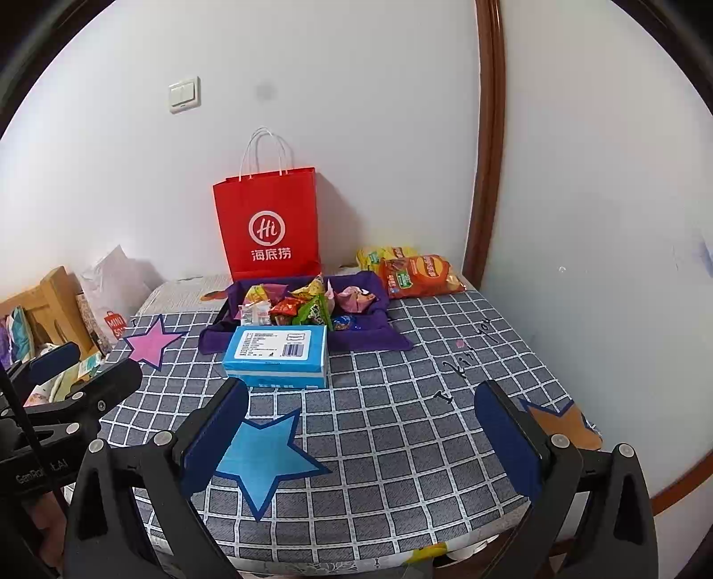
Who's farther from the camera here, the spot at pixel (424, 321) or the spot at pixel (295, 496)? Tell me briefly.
The spot at pixel (424, 321).

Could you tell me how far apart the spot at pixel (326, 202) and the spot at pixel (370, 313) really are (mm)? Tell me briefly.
That's roughly 333mm.

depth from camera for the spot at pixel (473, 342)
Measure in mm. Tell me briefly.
490mm from the camera.

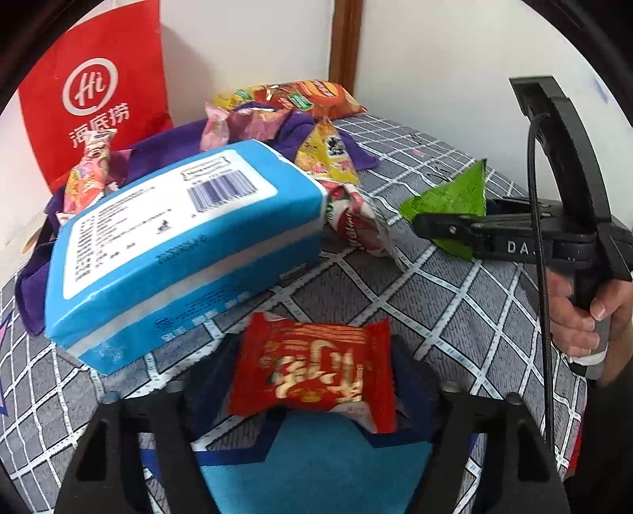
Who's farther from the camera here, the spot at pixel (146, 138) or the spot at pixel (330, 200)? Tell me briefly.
The spot at pixel (146, 138).

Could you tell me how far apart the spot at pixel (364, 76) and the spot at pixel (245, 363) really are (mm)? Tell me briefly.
That's roughly 716mm.

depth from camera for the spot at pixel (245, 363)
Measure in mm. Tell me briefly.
97mm from the camera.

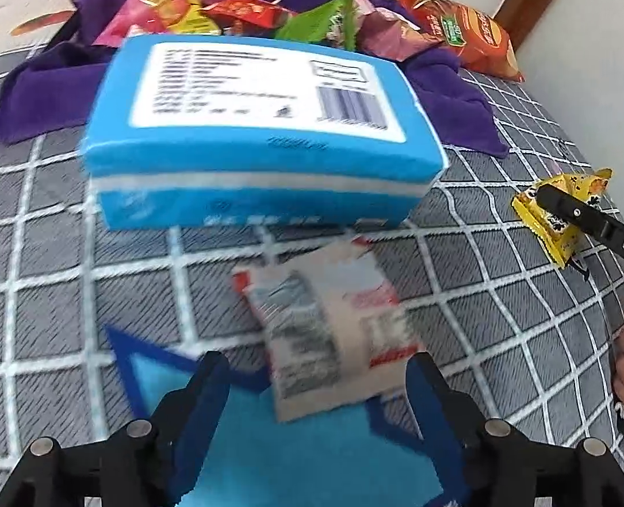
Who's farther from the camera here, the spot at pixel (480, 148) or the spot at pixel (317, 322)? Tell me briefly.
The spot at pixel (480, 148).

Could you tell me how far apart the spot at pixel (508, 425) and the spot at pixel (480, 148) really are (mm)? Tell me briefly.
That's roughly 257mm.

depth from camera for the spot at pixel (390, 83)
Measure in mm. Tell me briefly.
168mm from the camera.

